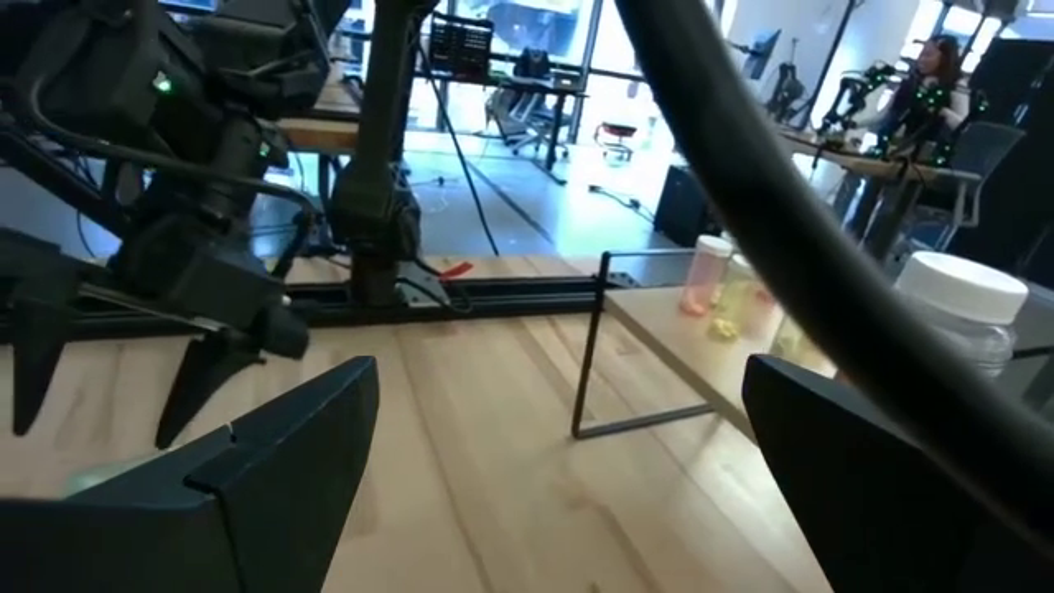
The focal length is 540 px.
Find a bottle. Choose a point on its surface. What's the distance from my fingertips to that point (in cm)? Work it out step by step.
Where the fingertips would meet: at (575, 382), depth ≈ 10.9 cm
Bottle: at (712, 246), depth ≈ 41.3 cm
Forward = object depth − fingertip depth = 41.3 − 10.9 = 30.4 cm
Right of the fingertips ≈ 13.5 cm
Down from the fingertips ≈ -5.3 cm
Total distance = √(forward² + right² + down²) = √(30.4² + 13.5² + (-5.3)²) = 33.7 cm
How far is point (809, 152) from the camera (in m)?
3.094
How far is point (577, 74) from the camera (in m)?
4.810
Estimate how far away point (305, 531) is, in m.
0.076
